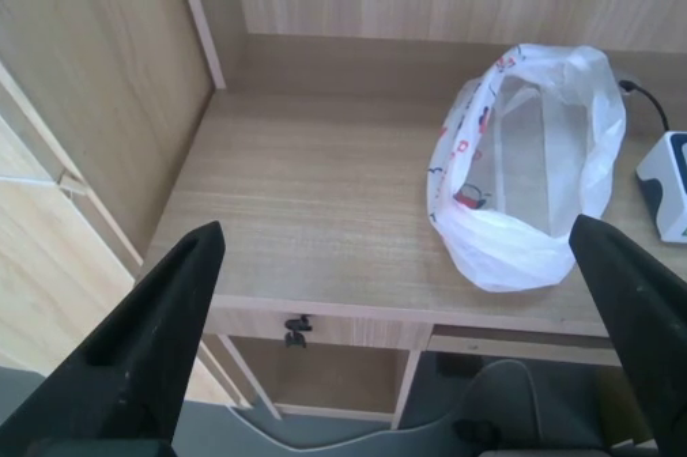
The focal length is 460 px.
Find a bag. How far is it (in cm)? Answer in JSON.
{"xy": [533, 129], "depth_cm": 59.5}
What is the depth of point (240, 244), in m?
0.503
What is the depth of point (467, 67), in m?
0.687
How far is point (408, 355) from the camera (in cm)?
67.9
